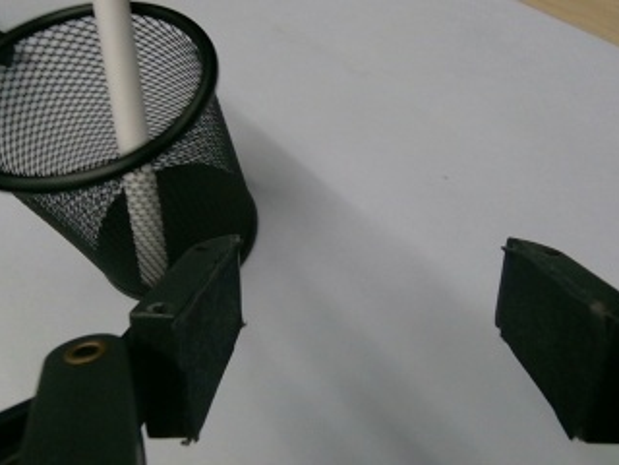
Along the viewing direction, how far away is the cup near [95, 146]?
185mm
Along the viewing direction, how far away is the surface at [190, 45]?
155mm
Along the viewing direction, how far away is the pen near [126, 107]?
127mm
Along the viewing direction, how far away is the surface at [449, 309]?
195mm
